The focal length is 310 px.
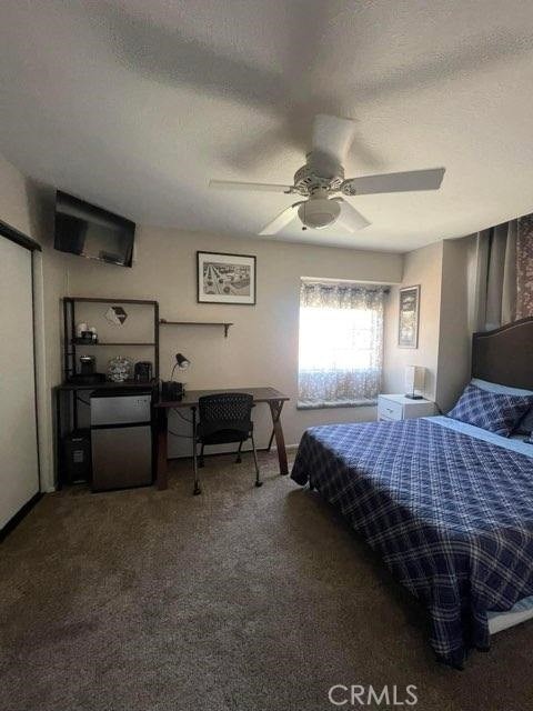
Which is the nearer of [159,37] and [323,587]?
[159,37]

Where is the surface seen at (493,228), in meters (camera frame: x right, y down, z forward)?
(2.32, -1.30, 3.17)

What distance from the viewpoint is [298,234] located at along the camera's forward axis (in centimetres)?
326

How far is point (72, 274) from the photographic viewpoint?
9.64 feet

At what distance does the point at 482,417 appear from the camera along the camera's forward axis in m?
2.77

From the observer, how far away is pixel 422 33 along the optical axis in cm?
105

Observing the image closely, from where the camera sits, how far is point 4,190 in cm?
193

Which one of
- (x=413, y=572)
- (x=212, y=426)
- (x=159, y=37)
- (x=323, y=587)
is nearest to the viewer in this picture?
(x=159, y=37)

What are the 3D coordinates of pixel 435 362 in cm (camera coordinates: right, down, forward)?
(186, 8, 341)

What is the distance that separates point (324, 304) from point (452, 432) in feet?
6.60

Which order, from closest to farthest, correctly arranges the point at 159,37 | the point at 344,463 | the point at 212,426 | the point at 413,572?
1. the point at 159,37
2. the point at 413,572
3. the point at 344,463
4. the point at 212,426

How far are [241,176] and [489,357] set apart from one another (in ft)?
9.78

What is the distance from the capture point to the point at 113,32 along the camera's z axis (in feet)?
3.55

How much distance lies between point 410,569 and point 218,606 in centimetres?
94

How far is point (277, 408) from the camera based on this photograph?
3061mm

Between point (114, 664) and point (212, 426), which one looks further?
point (212, 426)

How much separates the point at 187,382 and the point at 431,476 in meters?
2.40

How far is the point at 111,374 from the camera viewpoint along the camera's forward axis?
292 cm

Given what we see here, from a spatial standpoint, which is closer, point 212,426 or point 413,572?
point 413,572

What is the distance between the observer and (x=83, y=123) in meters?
1.57

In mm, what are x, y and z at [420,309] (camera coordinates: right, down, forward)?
(1802, -540, 3631)

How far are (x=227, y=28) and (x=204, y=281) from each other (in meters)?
2.31

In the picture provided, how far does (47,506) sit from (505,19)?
3.60 m
